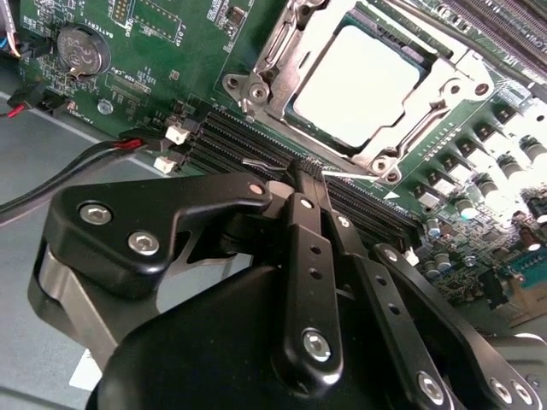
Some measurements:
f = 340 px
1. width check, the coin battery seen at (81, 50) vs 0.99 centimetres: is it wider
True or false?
true
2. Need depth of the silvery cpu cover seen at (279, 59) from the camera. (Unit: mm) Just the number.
141
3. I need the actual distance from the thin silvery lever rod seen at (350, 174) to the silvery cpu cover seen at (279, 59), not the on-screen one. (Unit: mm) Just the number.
70
